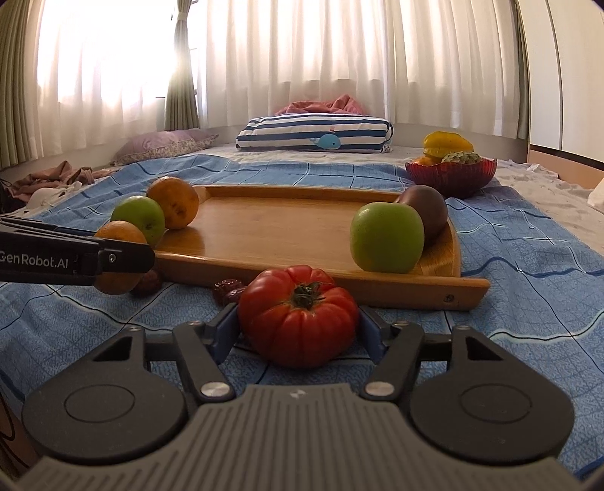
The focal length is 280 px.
Input: what depth is the ribbed red tomato seen at 298,315 at
Output: 120 millimetres
Input: What is the distance between the camera and the point at 143,132?
Output: 1466 millimetres
Input: Tell me the distance from the viewpoint to the point at 492,406.
Output: 43 millimetres
